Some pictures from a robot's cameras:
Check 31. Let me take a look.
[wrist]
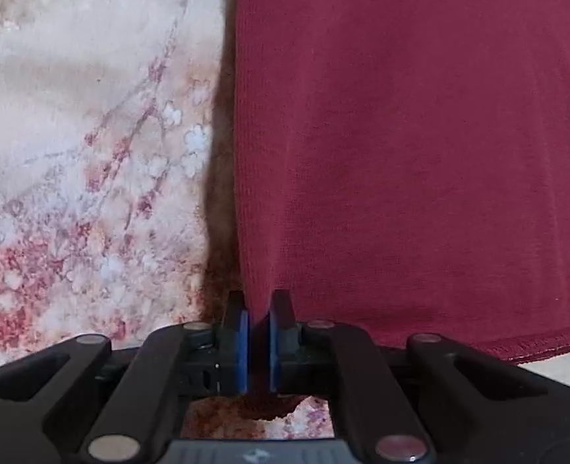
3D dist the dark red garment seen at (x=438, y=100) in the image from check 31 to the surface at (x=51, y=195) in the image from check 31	17 cm.
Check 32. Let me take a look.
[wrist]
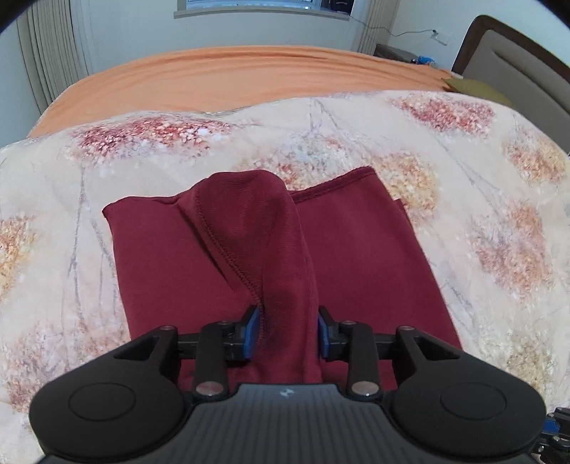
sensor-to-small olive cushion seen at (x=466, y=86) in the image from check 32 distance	89 cm.
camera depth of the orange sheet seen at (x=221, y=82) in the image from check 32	64 cm.
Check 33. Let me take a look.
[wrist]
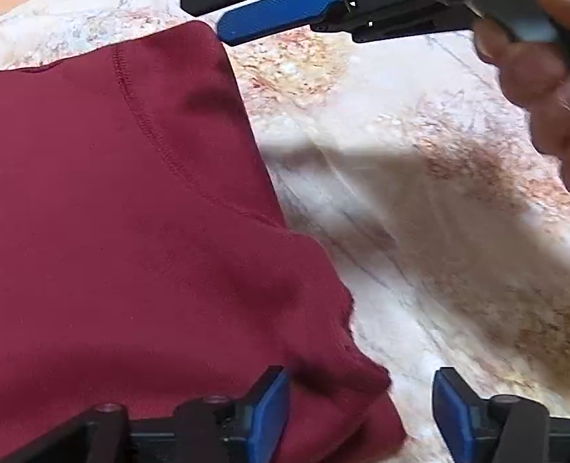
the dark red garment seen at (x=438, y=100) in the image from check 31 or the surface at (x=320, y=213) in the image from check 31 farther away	The dark red garment seen at (x=438, y=100) in the image from check 31.
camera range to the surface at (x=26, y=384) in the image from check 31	8 cm.
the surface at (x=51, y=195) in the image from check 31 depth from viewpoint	13 cm.
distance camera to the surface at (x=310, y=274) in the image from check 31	16 cm.
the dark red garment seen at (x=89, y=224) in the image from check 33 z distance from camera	18 cm.
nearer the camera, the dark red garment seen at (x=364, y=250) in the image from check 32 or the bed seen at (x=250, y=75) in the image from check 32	The dark red garment.
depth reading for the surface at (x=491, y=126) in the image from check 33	27 cm.
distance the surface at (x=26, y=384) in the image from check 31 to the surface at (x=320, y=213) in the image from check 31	11 cm.
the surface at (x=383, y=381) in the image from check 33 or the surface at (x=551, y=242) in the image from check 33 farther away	The surface at (x=551, y=242) in the image from check 33.
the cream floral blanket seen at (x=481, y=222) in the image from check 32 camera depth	30 cm.
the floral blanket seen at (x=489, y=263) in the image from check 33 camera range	21 cm.
